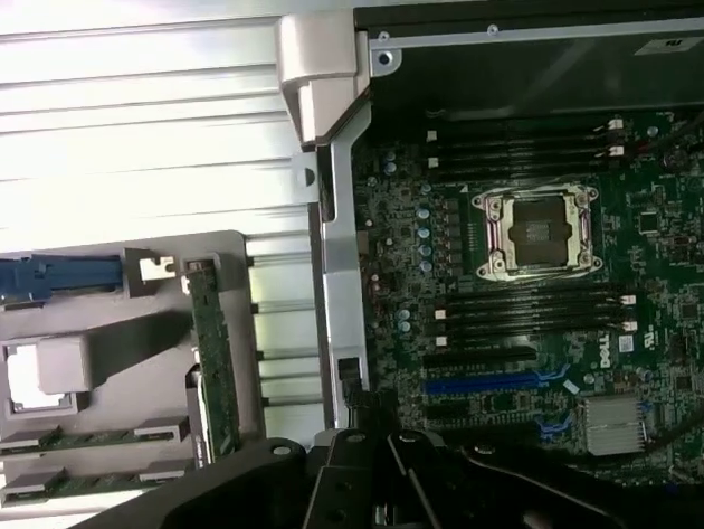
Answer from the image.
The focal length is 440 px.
Looking through the camera, the spot at pixel (446, 290) is about 35.3 centimeters away.
Depth-wise, of the spot at pixel (513, 15) and the spot at pixel (469, 285), the nearer is the spot at pixel (513, 15).
The distance from the camera to the spot at pixel (19, 68) is 36.9 centimeters.
Judging by eye, the spot at pixel (72, 20) is 36.9 centimeters from the camera.
Seen from the camera, the spot at pixel (617, 187) lies at a depth of 35.4 centimeters.
The spot at pixel (628, 473) has a depth from the camera of 35.7 centimeters.
Taking depth into account, the spot at pixel (469, 285) and the spot at pixel (19, 68) are 41.6 centimeters apart.
